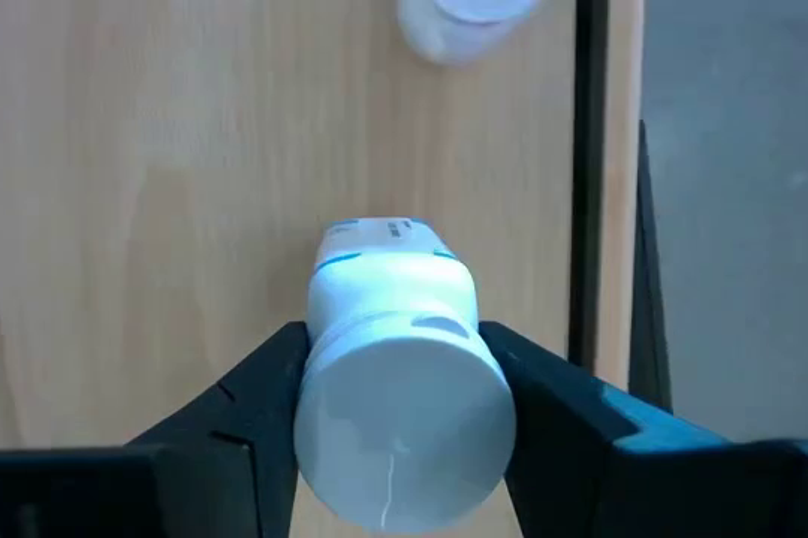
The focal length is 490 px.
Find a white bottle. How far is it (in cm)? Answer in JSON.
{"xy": [407, 408], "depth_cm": 7.7}
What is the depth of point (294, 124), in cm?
14.7
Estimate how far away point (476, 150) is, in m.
0.148
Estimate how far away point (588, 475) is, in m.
0.064
